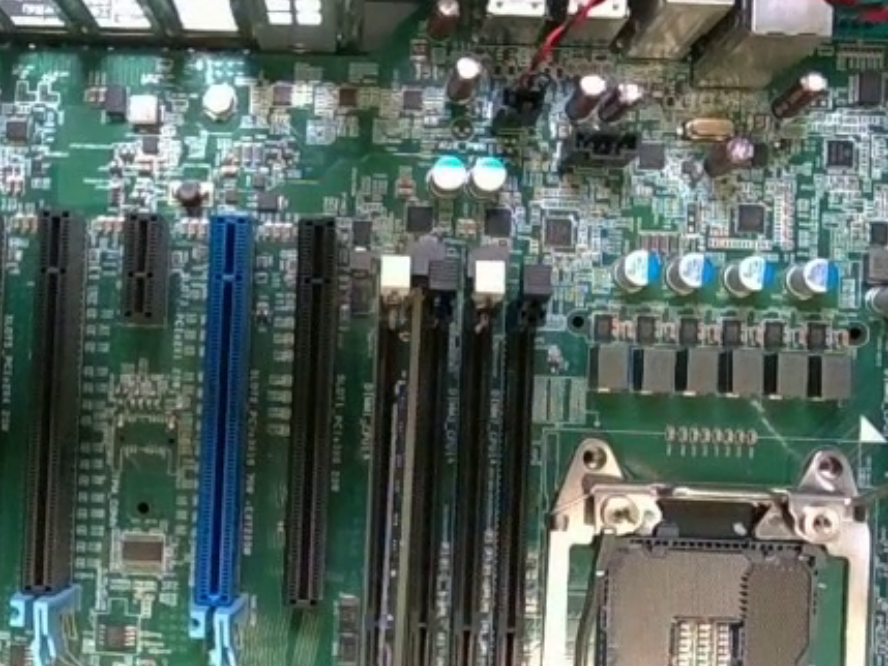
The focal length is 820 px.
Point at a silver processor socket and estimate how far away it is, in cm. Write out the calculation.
Position in the image: (711, 631)
Opposite edges: (546, 636), (870, 650)
Size in pixels = √((870 − 546)² + (650 − 636)²) = 324 px
Actual size ≈ 7.8 cm
Depth = focal length × actual size ÷ size in pixels = 820 × 7.8 ÷ 324 = 19.7 cm
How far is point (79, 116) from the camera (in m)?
0.20
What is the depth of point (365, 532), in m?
0.20
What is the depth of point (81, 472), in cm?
19.9
